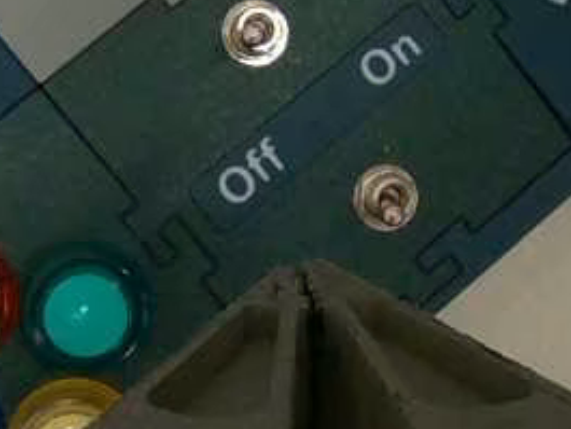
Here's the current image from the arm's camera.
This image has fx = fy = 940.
Verify: point (244, 82) has smaller depth from the camera than point (552, 268). Write 1 for yes and 0 for no.
=> 1
How far does point (552, 268) sit from point (244, 82) in centimetres?
=> 12.4
Work out how far point (188, 192) is from the camera's viewpoint. [centimetres]
=> 22.7
Tell me the distance from the camera to point (522, 76). [centimetres]
=> 24.1
